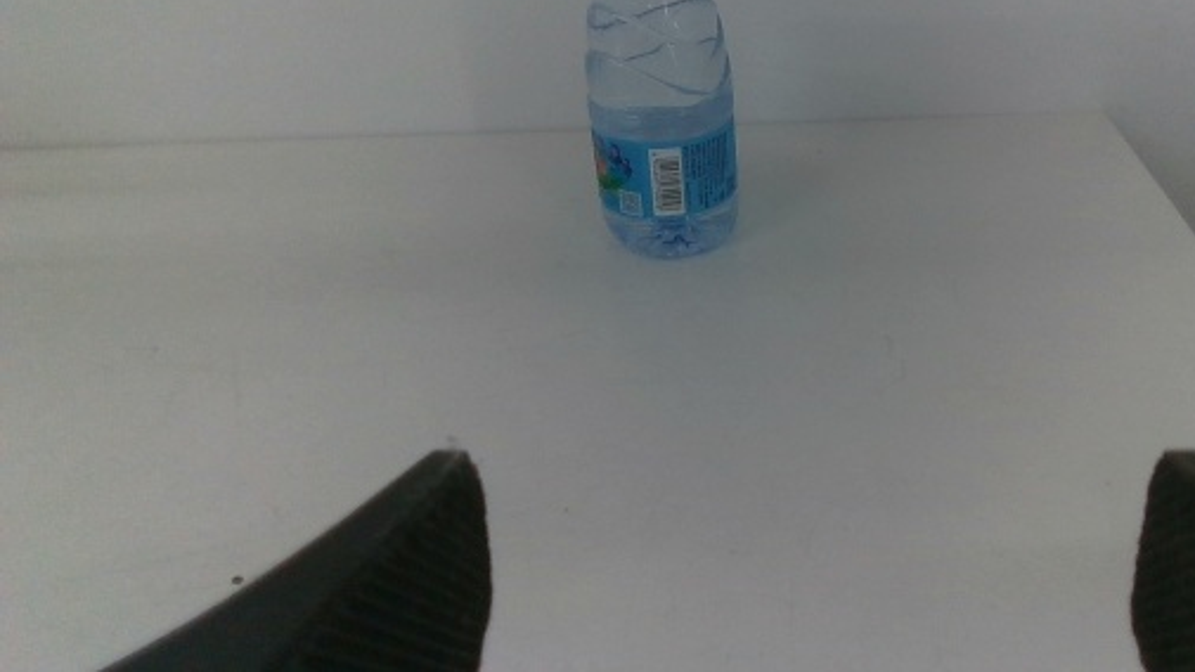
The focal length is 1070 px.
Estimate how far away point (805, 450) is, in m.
0.381
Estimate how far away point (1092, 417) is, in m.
0.392
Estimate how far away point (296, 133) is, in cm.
63.8
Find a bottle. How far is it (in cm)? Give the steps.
Position in the image: (654, 65)
Opposite edges: (588, 72), (727, 59)
Size in the image = √((727 - 588)² + (72 - 59)²) = 140 px
Real size ≈ 6.2 cm
Distance = focal length × real size / size in the image = 1070 × 6.2 / 140 = 47.4 cm
